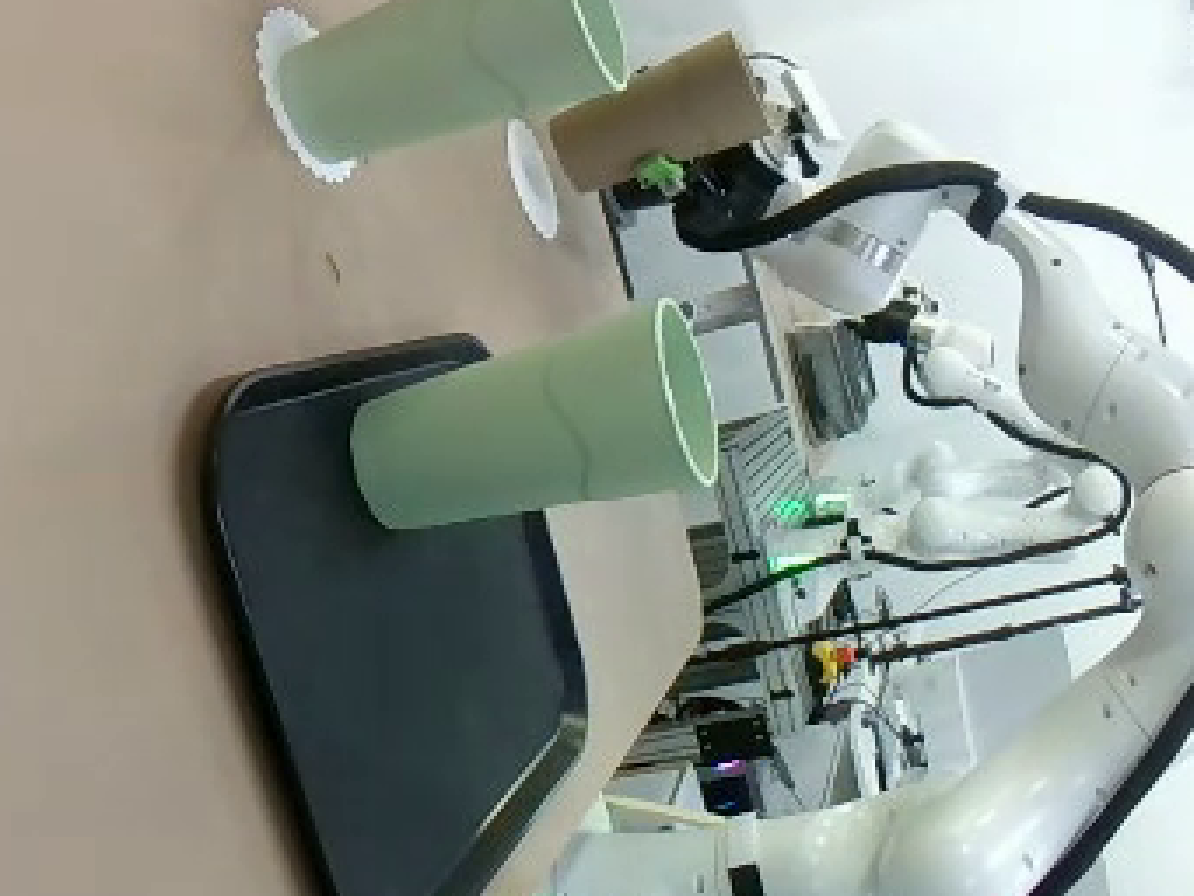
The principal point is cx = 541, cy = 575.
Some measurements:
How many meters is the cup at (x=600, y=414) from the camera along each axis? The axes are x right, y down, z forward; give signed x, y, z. (0.027, -0.066, 0.536)
